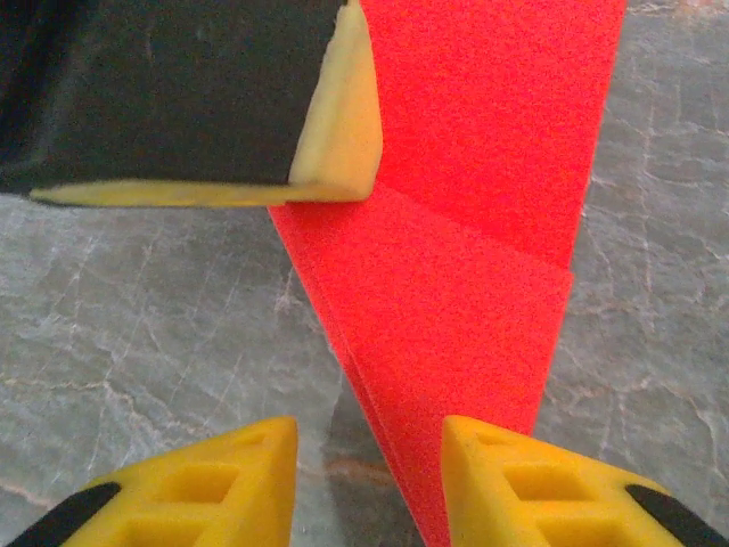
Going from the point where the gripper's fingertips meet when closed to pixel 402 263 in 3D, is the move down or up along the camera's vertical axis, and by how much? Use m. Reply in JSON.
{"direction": "up", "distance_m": 0.037}

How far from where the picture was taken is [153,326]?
0.140m

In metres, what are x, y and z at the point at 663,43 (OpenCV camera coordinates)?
(0.095, -0.073, 0.142)

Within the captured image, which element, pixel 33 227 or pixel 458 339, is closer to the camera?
pixel 458 339

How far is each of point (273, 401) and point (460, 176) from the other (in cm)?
8.6

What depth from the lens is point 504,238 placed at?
0.129 meters

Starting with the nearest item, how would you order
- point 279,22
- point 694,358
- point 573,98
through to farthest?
point 279,22 < point 694,358 < point 573,98

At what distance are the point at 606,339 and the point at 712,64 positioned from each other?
9.5 centimetres

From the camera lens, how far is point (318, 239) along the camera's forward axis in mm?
130

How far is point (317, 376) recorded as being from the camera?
0.129m

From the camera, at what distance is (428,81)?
0.142m

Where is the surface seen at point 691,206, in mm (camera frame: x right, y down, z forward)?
(93, -18, 128)

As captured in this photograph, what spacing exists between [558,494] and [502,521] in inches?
0.80

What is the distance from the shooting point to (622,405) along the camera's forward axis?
0.117m

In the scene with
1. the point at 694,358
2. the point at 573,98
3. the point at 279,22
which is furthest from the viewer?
the point at 573,98

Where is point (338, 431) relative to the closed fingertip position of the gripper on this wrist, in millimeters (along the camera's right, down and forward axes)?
(-9, 10, 31)

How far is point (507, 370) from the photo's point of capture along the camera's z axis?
11.9cm

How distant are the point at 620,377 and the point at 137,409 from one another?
13.9 centimetres

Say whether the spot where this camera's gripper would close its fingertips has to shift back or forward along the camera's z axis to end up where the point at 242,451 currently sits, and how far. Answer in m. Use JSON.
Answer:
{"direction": "back", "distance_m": 0.019}

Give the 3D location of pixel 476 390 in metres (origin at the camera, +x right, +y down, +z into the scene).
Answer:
(0.029, 0.032, 0.118)

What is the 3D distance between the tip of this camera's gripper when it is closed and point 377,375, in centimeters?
2.9

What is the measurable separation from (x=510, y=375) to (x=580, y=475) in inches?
2.08

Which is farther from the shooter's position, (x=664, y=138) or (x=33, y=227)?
(x=33, y=227)

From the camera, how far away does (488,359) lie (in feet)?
0.393

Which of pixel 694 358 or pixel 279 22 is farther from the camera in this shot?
pixel 694 358

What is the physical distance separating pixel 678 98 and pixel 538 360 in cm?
9.4

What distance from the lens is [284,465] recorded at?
80 millimetres
